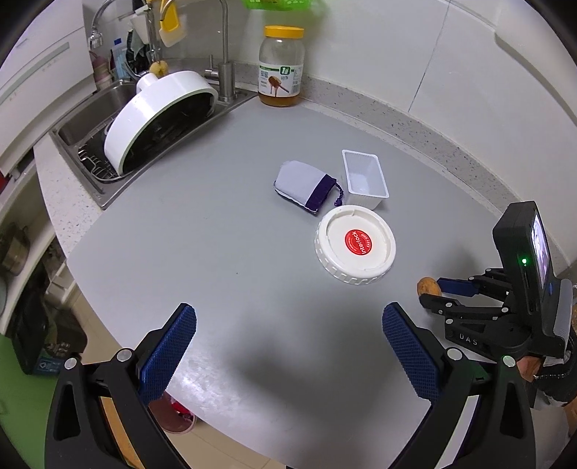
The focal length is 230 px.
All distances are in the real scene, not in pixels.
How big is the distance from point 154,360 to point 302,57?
47.4 centimetres

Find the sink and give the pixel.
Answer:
(89, 116)

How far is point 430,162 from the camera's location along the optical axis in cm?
37.5

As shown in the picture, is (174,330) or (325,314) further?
(325,314)

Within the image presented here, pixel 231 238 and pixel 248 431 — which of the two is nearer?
pixel 248 431

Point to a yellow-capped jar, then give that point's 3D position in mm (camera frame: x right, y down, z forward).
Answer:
[282, 67], at (-12, -304, 329)

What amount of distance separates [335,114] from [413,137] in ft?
0.552

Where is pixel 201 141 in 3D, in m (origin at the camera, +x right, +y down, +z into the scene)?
(-0.145, -0.155, 0.335)

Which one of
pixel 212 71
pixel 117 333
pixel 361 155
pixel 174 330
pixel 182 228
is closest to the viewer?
pixel 174 330

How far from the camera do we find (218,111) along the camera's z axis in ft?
1.264

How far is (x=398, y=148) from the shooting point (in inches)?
15.04

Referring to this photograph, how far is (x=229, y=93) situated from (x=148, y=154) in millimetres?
228

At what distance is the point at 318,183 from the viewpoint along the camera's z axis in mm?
271

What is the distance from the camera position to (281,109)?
0.408 meters

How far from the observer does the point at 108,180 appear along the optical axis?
28.3cm

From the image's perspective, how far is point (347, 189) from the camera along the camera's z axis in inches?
10.23

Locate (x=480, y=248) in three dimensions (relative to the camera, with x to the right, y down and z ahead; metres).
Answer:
(0.322, 0.019, 0.277)

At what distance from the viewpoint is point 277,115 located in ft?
1.288

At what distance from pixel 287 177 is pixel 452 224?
10.69 inches

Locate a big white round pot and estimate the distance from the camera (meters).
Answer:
[160, 118], 0.344 meters
